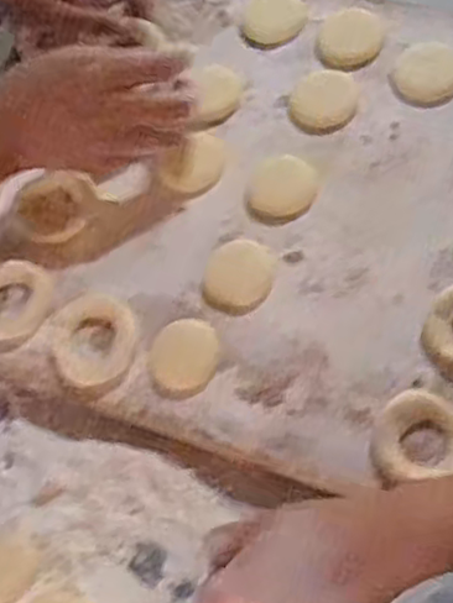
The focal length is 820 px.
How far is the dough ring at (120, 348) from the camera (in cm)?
59.1
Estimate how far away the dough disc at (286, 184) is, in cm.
62.7
